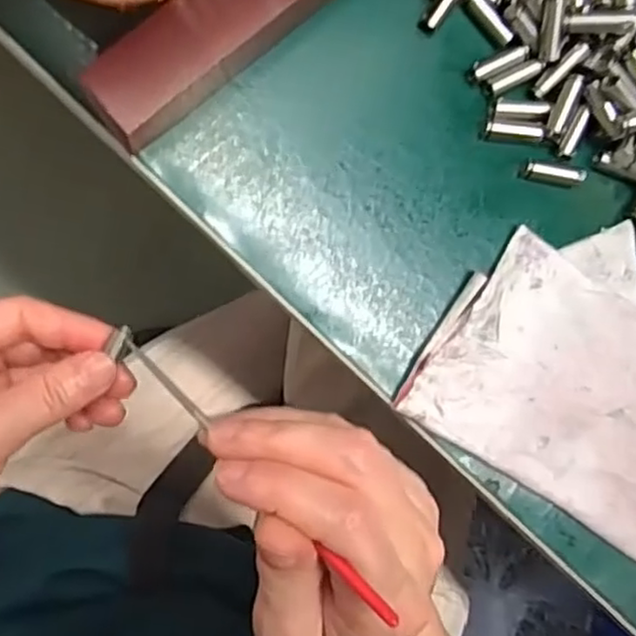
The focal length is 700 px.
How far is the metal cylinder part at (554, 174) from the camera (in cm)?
27.9
